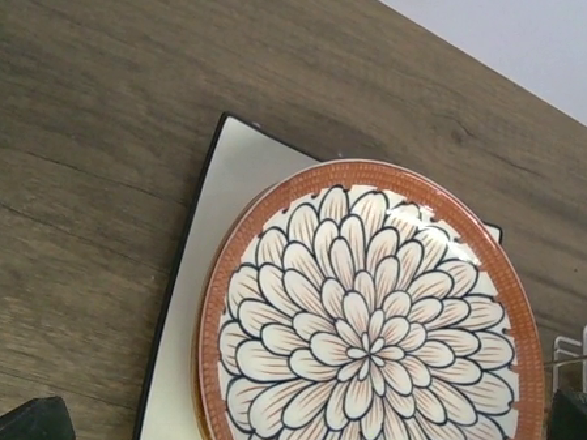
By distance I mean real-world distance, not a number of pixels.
Straight-line distance, pixel (286, 127) to pixel (564, 179): 28.0 centimetres.
Looking at pixel (284, 328) and pixel (213, 358), the camera sits closer to pixel (213, 358).
The estimated distance from pixel (169, 388) to pixel (417, 238) is 16.6 centimetres.
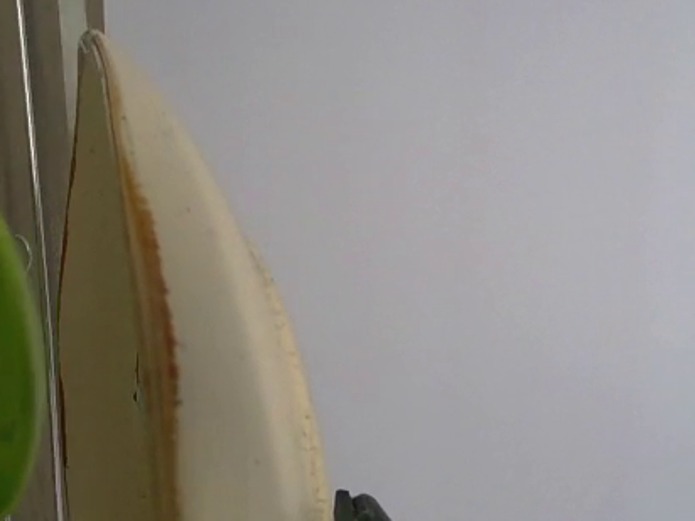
Straight-line distance, pixel (172, 309) to pixel (216, 418): 1.2 centimetres.
Looking at pixel (172, 309) and pixel (395, 187), the camera sits closer to pixel (172, 309).
The estimated distance from pixel (341, 59) to pixel (609, 329) is 26.1 centimetres.
